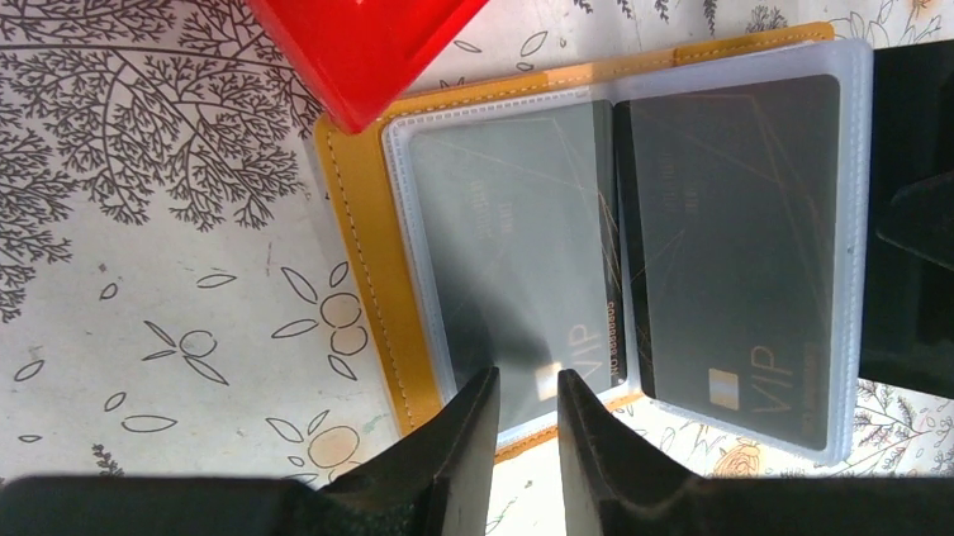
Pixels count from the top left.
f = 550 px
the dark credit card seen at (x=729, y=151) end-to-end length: 84mm.
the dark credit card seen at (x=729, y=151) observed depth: 121mm.
